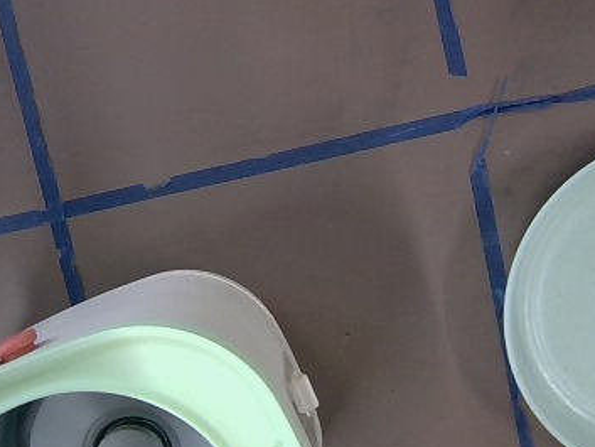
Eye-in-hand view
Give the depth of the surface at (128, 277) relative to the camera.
About 45.9 centimeters.
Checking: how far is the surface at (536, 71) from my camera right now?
Roughly 43.9 centimeters from the viewpoint.
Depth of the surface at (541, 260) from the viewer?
It's 44.0 centimeters away.
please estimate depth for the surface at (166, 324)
Maybe 30.5 centimeters.
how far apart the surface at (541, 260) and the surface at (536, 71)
roughly 10.6 centimeters
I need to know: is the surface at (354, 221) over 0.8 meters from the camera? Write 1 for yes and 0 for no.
0
